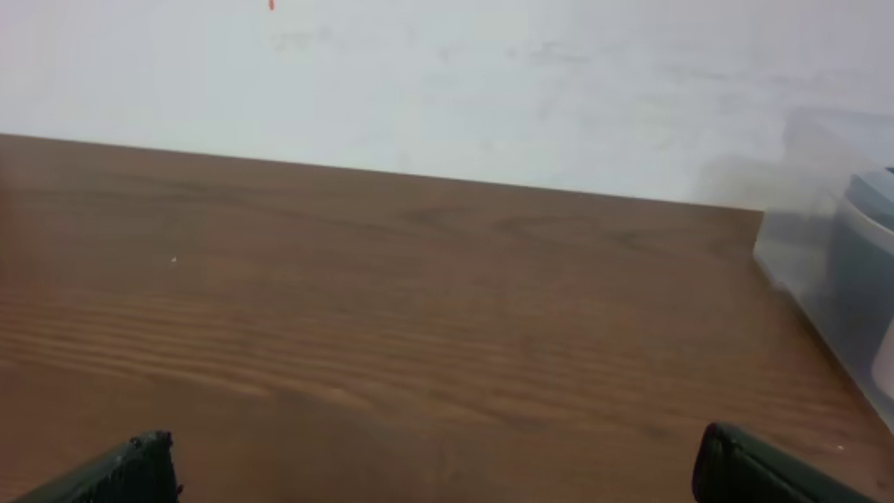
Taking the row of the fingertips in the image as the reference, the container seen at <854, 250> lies above it.
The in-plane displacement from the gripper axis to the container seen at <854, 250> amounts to 31 cm to the right and 9 cm down.
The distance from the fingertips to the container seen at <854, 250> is 43 cm.
